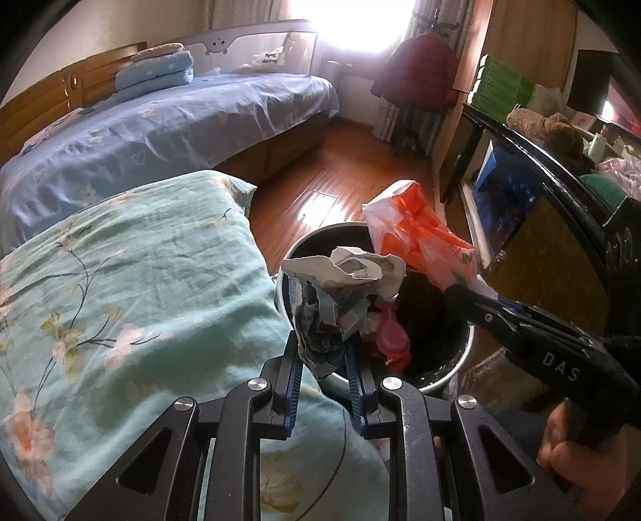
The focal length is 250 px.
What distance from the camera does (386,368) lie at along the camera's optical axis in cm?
8.9

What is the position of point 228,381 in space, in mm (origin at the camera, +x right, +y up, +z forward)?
(-59, -66, 134)

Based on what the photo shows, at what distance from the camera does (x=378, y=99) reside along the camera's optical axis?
1.84 metres

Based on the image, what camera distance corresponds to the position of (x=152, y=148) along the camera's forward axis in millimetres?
403

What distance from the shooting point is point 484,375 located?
450 millimetres

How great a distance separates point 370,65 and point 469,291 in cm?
245.5

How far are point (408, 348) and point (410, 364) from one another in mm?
30

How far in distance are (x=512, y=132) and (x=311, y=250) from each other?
68.0 cm

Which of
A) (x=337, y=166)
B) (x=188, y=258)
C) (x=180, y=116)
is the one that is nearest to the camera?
(x=188, y=258)

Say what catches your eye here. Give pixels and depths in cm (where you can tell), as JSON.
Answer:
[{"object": "dark red coat", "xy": [417, 68]}, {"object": "blue sheet", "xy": [160, 136], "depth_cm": 41.5}, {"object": "crumpled paper wad", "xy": [341, 293], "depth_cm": 10.8}, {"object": "teal floral quilt", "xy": [120, 301], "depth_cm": 15.1}, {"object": "round trash bin", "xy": [461, 361], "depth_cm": 18.6}, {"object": "black cabinet", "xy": [521, 168], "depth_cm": 47.1}]

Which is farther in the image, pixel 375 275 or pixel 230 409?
pixel 375 275

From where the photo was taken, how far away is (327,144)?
5.402ft

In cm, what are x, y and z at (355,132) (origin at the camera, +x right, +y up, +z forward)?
(27.6, 129.9, 197.1)

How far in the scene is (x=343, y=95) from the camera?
1.94 m

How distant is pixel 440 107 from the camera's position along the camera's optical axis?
1366mm

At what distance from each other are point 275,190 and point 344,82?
1661mm

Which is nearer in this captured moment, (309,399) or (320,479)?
(320,479)

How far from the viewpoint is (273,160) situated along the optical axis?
1.03m
